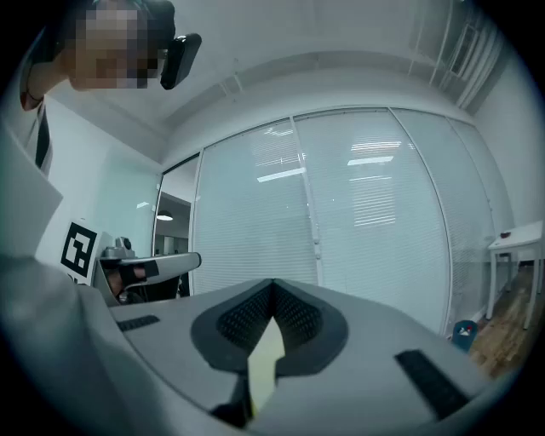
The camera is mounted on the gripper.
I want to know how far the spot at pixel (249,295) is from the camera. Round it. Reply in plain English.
The estimated depth of the spot at pixel (249,295) from the camera is 7 centimeters.
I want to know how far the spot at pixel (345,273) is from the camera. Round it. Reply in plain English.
The estimated depth of the spot at pixel (345,273) from the camera is 65 centimeters.
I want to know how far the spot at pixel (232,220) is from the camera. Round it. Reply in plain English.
The estimated depth of the spot at pixel (232,220) from the camera is 92 centimeters.
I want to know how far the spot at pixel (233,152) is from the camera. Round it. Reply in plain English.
The estimated depth of the spot at pixel (233,152) from the camera is 105 centimeters.
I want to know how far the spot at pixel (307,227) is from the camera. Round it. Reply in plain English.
The estimated depth of the spot at pixel (307,227) from the camera is 77 centimeters.
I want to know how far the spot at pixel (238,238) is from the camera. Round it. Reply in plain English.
The estimated depth of the spot at pixel (238,238) from the camera is 88 centimeters.
